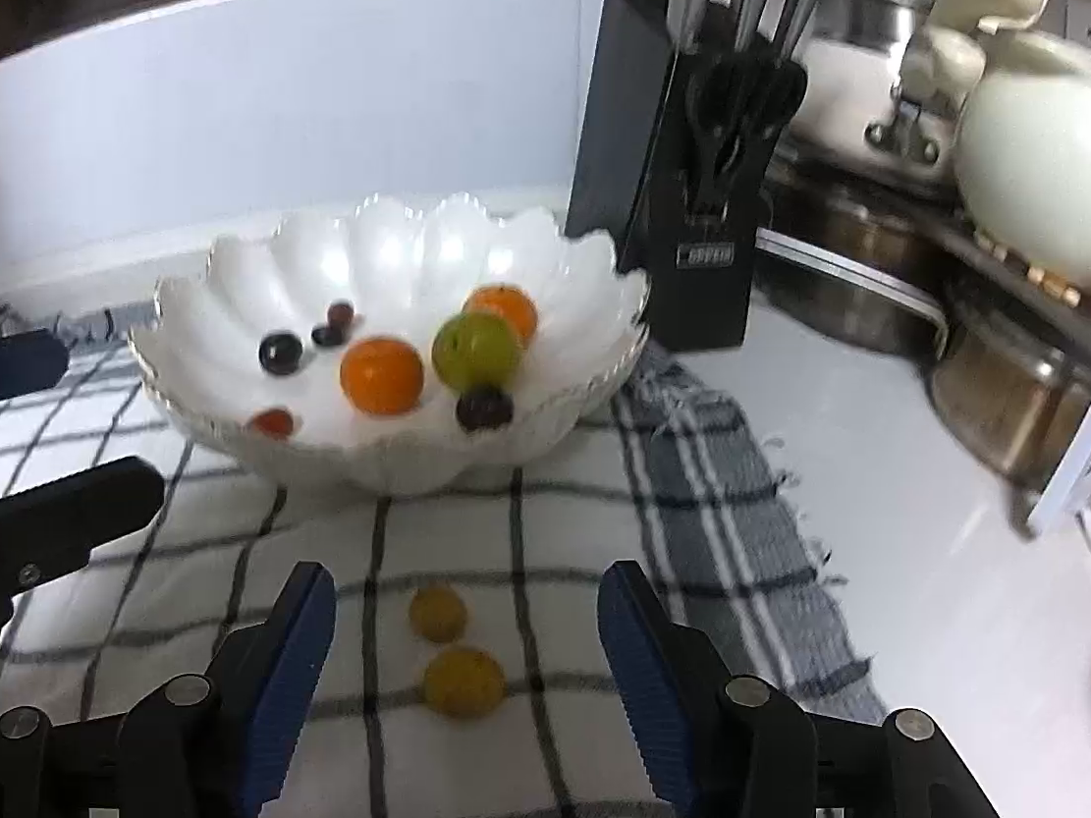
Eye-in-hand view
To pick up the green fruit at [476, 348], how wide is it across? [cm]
4.7 centimeters.
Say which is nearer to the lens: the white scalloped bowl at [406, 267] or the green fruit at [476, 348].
The green fruit.
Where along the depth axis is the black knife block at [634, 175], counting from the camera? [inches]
13.1 inches.
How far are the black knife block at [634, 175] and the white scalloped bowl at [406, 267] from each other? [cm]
17.9 centimeters.
